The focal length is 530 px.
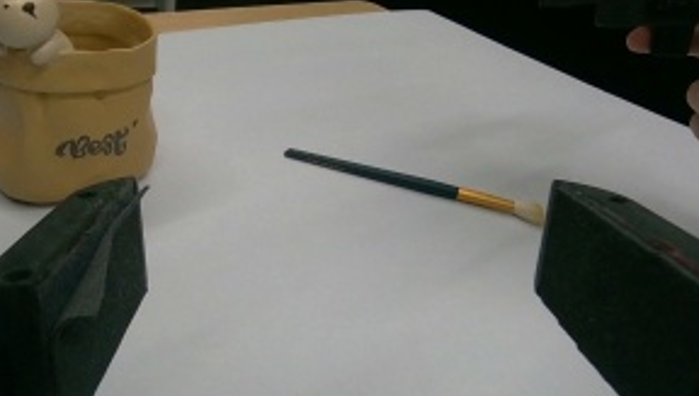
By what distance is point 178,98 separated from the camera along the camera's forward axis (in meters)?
0.355

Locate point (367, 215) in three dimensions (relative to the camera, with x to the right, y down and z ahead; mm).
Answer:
(9, 9, 301)

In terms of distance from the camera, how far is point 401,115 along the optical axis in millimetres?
423

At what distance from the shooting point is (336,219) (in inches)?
11.36

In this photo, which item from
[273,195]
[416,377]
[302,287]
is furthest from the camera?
[273,195]

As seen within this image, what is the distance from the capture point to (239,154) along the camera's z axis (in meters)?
0.318

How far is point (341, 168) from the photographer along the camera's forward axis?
330mm

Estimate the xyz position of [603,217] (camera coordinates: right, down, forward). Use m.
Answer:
(0.040, 0.003, 0.089)

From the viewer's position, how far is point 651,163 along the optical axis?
0.461 metres

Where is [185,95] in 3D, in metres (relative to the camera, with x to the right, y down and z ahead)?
(-0.116, -0.072, 0.360)

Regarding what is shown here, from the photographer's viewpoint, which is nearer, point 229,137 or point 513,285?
point 513,285

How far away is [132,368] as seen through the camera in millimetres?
183

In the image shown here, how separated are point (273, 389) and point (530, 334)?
12.8cm

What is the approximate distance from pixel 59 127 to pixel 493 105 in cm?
37.4

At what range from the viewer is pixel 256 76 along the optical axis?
1.368 feet

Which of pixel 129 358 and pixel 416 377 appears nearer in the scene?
pixel 129 358

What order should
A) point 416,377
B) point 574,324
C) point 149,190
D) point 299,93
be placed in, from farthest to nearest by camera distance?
1. point 299,93
2. point 149,190
3. point 416,377
4. point 574,324

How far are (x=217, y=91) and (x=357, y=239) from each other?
0.571 ft

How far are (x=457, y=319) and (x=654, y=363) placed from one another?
0.175m

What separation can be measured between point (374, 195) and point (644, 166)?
26.2 cm

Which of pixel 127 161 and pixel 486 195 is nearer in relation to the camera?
pixel 127 161

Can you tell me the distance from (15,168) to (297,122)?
0.191 meters

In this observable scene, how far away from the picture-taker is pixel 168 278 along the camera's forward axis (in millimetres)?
223
